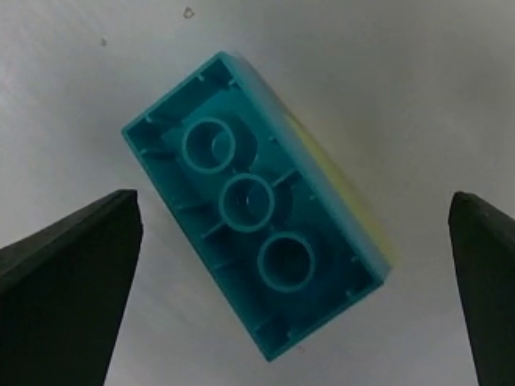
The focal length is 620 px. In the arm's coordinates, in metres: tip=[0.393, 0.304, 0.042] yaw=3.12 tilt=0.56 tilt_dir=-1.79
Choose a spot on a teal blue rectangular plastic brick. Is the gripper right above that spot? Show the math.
Teal blue rectangular plastic brick: at (256, 202)
Spot straight below the gripper: (292, 205)
Error right in the picture ≈ -0.009 m
Error up in the picture ≈ 0.005 m
Picture right, in the arm's axes = (cos(yaw), sin(yaw)) = (cos(3.12), sin(3.12)) = (-1.000, 0.022)
Picture up, in the arm's axes = (-sin(yaw), cos(yaw)) = (-0.022, -1.000)
Move = error right × picture right + error up × picture up = -0.009 × (-1.000, 0.022) + 0.005 × (-0.022, -1.000) = (0.009, -0.005) m
Goal = tip + move = (0.393, 0.304) + (0.009, -0.005) = (0.402, 0.299) m
Distance to move = √(0.009² + (-0.005)²) = 0.010 m
Lined up (within 0.02 m)? 0.010 < 0.02, so yes
